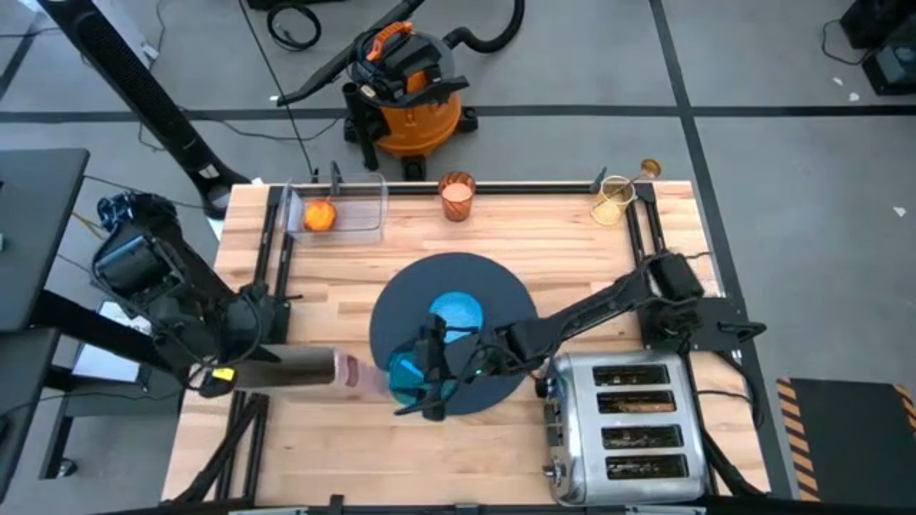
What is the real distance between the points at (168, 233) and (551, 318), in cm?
65.6
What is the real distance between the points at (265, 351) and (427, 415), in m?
0.269
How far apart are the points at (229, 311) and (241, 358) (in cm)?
7.1
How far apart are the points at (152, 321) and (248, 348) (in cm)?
16.4
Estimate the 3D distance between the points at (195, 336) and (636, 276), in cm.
59.0
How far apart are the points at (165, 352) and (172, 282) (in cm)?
8.6
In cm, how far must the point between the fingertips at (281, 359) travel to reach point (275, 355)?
2.0
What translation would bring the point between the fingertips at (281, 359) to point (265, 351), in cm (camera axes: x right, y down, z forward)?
-1.0, -2.1, -3.5
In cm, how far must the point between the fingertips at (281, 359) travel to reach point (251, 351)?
7.4
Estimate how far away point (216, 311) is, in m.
0.621
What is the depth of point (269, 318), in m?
0.631
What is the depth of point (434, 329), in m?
0.793
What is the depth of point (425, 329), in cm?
80.8
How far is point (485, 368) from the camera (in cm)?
67.4
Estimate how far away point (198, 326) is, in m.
0.532
